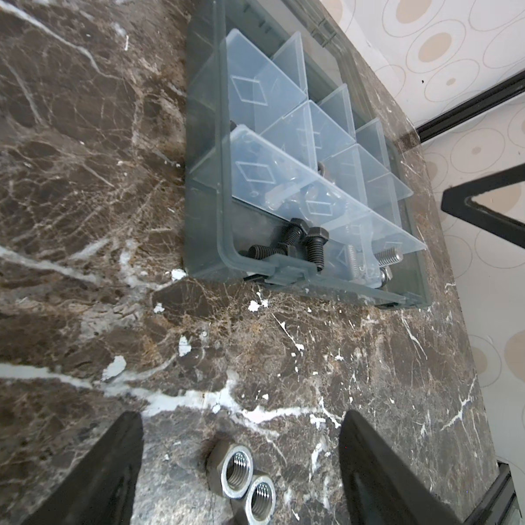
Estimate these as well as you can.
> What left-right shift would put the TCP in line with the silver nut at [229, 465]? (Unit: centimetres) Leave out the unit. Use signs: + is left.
0.4
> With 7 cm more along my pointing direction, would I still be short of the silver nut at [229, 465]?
Nope.
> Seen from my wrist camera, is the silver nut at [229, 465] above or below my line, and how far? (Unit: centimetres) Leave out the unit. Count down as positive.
7.8
